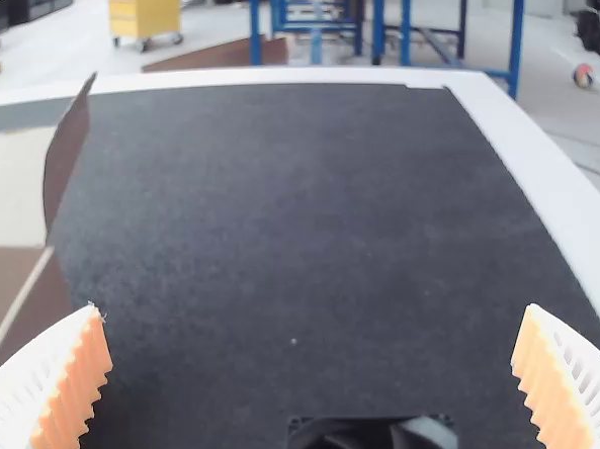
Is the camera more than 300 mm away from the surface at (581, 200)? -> yes
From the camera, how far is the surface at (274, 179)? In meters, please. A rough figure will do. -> 0.56 m
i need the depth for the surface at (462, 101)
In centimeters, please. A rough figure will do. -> 78 cm
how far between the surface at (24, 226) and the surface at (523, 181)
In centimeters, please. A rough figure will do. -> 49 cm
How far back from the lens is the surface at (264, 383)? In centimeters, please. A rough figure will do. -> 33 cm
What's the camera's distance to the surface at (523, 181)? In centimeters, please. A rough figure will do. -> 57 cm
